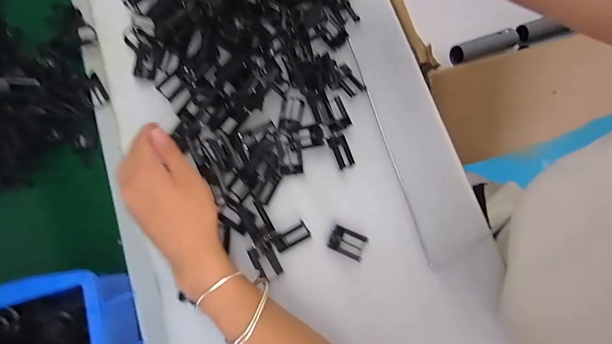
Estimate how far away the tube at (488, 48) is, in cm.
58.8
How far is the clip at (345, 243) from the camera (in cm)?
36.9
